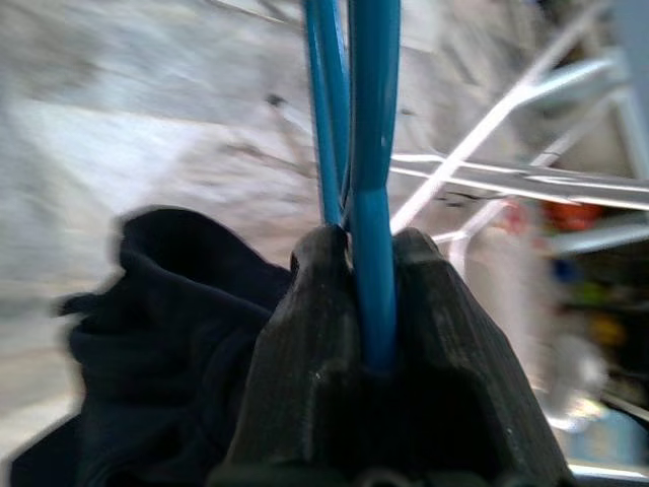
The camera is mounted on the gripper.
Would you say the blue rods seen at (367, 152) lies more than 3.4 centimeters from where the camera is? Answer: Yes
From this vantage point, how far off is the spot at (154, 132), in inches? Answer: 32
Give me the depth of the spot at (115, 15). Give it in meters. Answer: 0.82
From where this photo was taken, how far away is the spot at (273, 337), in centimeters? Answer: 6
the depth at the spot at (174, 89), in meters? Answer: 0.86
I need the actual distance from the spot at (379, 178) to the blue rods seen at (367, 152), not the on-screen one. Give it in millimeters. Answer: 5
